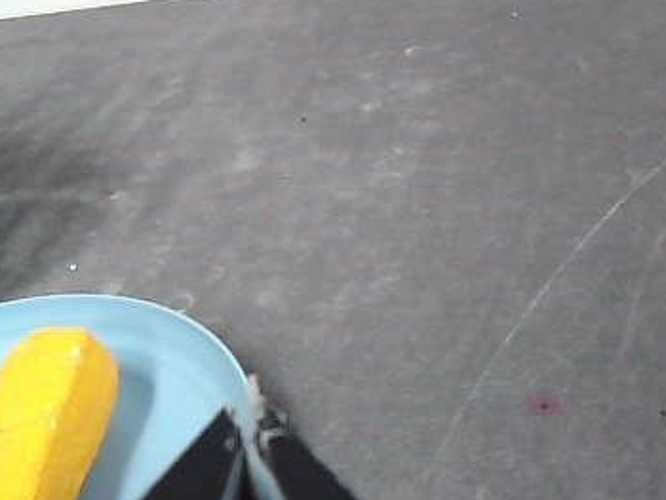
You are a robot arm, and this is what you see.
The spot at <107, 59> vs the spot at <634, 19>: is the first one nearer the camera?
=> Nope
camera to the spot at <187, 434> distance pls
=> The range from the camera to the spot at <187, 434> is 11.8 inches.
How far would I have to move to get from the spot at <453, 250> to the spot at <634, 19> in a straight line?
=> The vector from the spot at <453, 250> to the spot at <634, 19> has a length of 10.6 inches.
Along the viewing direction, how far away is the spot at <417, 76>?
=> Seen from the camera, the spot at <417, 76> lies at a depth of 21.5 inches.
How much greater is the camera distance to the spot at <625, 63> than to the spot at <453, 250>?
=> From the viewpoint, the spot at <625, 63> is farther than the spot at <453, 250> by approximately 5.1 inches.
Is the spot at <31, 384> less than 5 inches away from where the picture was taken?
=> Nope
